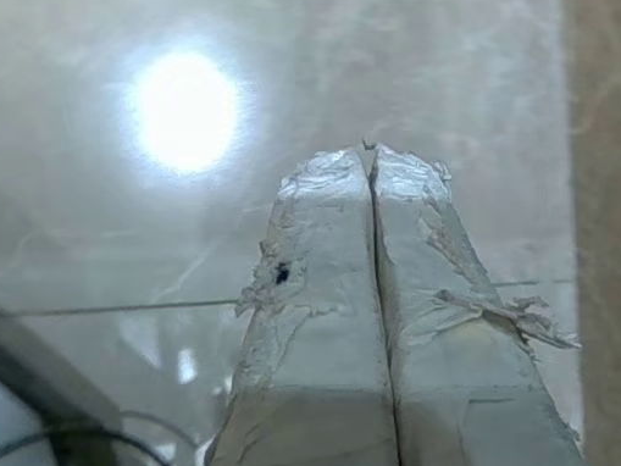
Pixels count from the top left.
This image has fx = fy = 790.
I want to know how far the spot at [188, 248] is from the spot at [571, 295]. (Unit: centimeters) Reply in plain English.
Between the spot at [188, 248] and the spot at [571, 295], the distance is 36.2 cm.
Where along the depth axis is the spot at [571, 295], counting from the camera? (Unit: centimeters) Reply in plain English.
The z-distance from the camera to the spot at [571, 295] is 74.1 cm.
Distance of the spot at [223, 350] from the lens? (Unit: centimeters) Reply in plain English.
The distance between the lens and the spot at [223, 350] is 73.0 cm.
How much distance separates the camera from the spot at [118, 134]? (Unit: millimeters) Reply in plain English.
Measured from the camera, the spot at [118, 134] is 697 mm away.
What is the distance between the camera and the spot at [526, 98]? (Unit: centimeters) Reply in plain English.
Seen from the camera, the spot at [526, 98] lies at a depth of 71.7 cm.
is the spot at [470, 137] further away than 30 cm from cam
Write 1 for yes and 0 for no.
1
